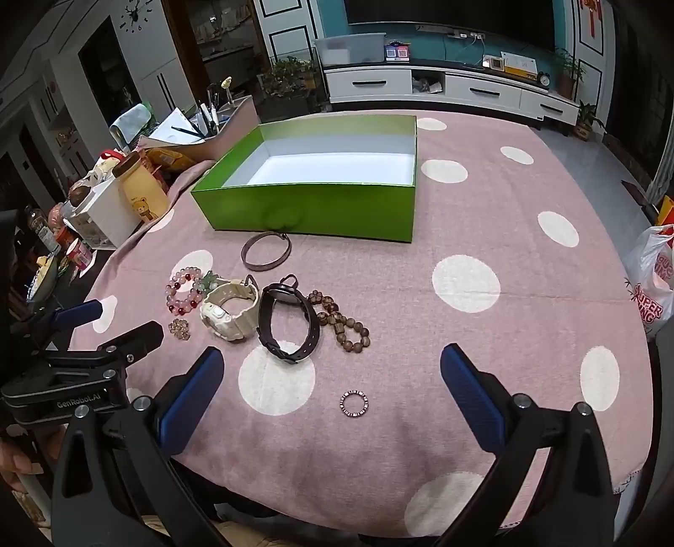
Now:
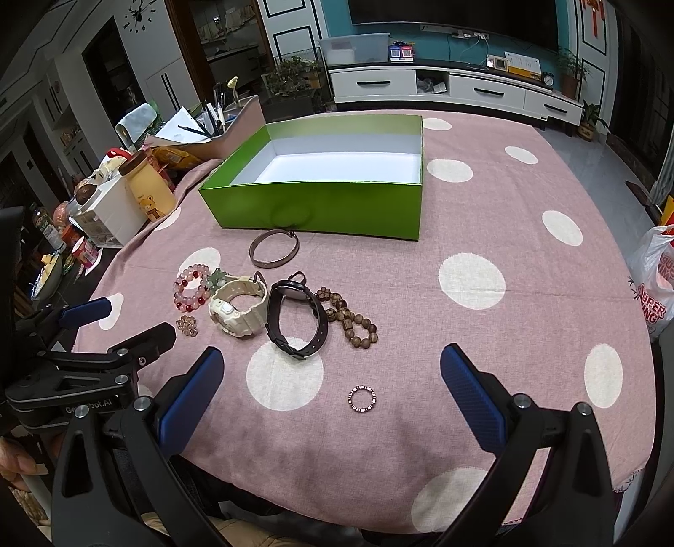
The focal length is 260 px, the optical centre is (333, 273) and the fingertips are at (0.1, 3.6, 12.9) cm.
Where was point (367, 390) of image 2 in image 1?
[359, 395]
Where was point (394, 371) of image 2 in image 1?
[385, 375]
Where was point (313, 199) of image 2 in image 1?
[305, 201]
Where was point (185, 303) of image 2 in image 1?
[177, 306]
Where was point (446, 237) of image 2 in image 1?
[440, 239]
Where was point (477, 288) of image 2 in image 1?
[471, 291]
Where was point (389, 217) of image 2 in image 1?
[381, 219]
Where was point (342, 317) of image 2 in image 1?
[333, 321]
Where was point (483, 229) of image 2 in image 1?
[477, 231]
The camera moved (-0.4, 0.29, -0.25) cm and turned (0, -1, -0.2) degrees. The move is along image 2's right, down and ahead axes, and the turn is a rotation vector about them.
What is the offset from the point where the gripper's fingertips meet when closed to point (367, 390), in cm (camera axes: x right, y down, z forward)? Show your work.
Same point in image 1: (359, 395)
Lens distortion: small
With the camera's turn undone = (359, 395) rotated by (0, 1, 0.2) degrees = (363, 395)
Disparity in y = 395 - 390 = 5 px, too small to triangulate
Estimated depth ~ 19.2 cm
Right of the camera ~ 2.7 cm
Down from the camera ~ 9.4 cm
Offset = (right, down, depth) - fingertips = (2.7, 9.4, 19.2) - (0.1, 3.6, 12.9) = (2.6, 5.8, 6.3) cm
Is that point where the fingertips would close? no
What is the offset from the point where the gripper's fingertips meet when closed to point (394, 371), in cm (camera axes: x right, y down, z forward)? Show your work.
Same point in image 1: (385, 375)
Lens distortion: small
With the camera's turn undone = (385, 375) rotated by (0, 1, 0.2) degrees = (389, 376)
Disparity in x = 389 - 394 = -5 px, too small to triangulate
Estimated depth ~ 19.7 cm
Right of the camera ~ 4.9 cm
Down from the camera ~ 8.0 cm
Offset = (right, down, depth) - fingertips = (4.9, 8.0, 19.7) - (0.1, 3.6, 12.9) = (4.8, 4.4, 6.8) cm
Is that point where the fingertips would close? no
